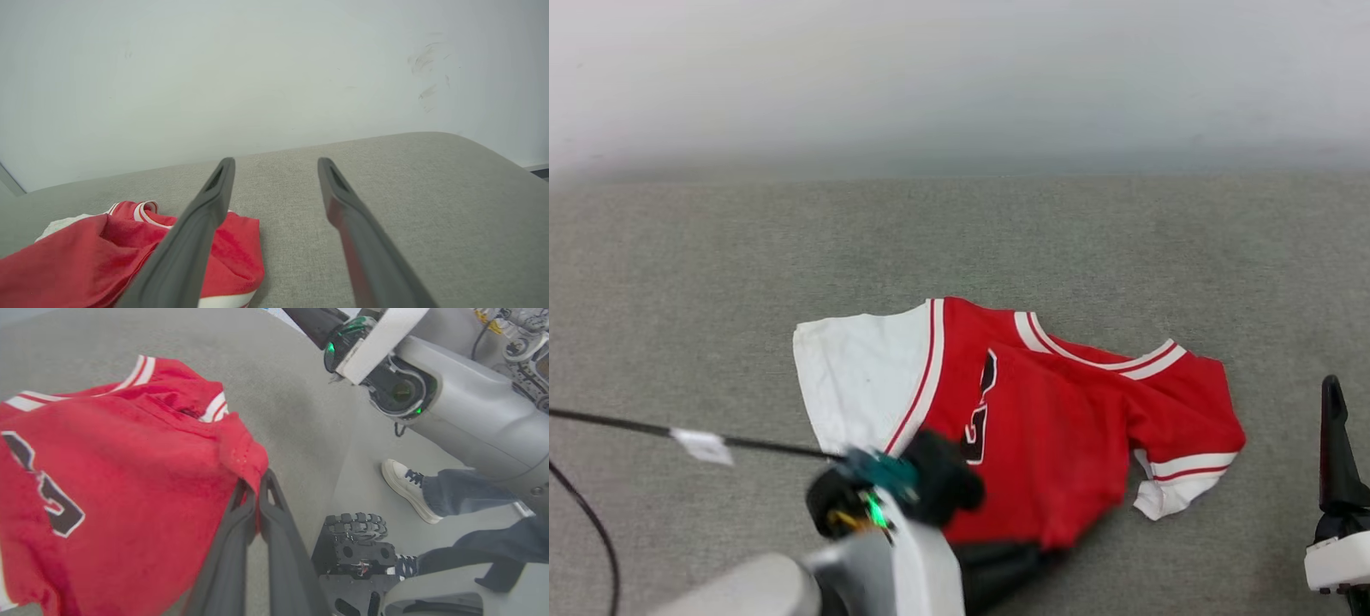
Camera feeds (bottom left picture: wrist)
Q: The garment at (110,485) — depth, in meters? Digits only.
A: 0.174
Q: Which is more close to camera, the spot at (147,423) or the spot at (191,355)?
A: spot at (147,423)
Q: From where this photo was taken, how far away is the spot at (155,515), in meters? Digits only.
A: 0.179
